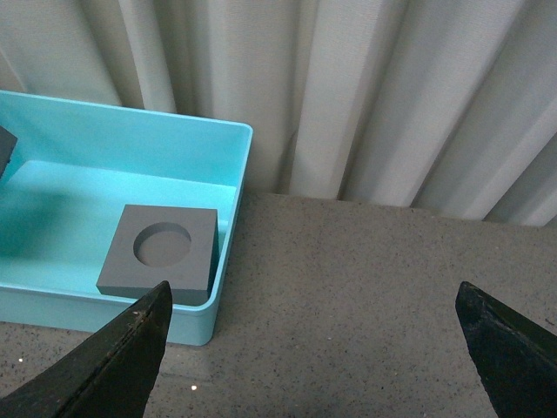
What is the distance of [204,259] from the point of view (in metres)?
0.304

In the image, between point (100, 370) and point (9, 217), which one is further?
point (9, 217)

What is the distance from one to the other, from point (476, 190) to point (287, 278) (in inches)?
11.56

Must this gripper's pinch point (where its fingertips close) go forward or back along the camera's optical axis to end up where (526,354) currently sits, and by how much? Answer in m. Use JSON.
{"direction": "back", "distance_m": 0.026}

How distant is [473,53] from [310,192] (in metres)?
0.247

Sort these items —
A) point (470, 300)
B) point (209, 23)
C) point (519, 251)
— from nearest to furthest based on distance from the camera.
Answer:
point (470, 300) < point (209, 23) < point (519, 251)

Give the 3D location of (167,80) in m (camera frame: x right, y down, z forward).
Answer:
(-0.127, -0.151, 0.391)

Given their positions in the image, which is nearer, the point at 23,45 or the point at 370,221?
the point at 23,45

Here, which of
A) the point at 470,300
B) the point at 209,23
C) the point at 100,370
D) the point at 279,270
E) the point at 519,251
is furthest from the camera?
the point at 519,251

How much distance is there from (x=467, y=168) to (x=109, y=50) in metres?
0.472

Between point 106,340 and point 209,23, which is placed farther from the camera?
point 209,23

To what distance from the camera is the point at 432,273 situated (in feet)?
1.380

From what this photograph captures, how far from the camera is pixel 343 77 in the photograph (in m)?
0.352

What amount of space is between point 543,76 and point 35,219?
1.943 ft

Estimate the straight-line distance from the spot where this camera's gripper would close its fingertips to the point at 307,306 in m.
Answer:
0.285

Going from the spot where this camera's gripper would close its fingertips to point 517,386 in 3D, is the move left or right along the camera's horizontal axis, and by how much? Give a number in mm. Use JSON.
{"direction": "right", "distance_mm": 46}

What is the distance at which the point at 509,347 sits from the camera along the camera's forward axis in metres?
0.079

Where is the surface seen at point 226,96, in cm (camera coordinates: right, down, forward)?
(-6.1, -13.4, 39.7)

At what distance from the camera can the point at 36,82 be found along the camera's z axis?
38.9 centimetres

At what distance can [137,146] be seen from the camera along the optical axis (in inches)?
17.37

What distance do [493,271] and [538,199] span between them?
14.1 centimetres

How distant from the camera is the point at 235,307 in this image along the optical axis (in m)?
0.363

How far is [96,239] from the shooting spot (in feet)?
1.310

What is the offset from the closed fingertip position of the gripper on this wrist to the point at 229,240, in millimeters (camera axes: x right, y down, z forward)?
(-53, 2, 211)

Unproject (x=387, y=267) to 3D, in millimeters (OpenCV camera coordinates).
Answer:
(131, 66, 418)

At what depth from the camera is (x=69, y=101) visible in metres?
0.404
